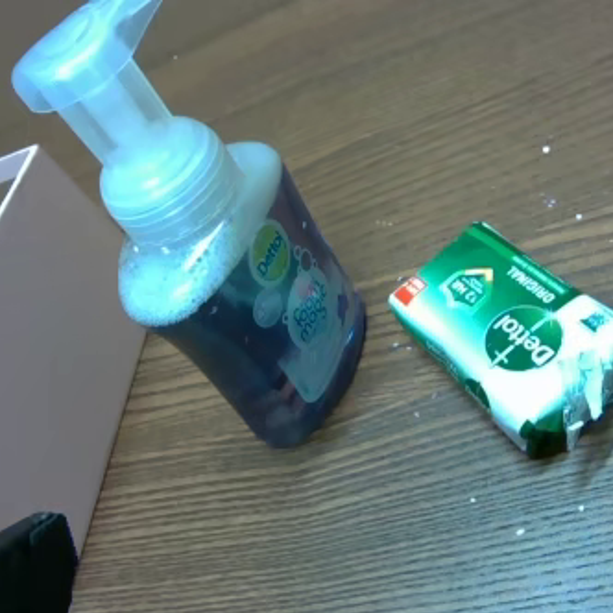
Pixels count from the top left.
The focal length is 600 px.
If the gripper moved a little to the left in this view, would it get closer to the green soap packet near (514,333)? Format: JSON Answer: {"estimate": "no"}
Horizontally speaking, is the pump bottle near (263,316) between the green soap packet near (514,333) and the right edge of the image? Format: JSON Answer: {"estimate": "no"}
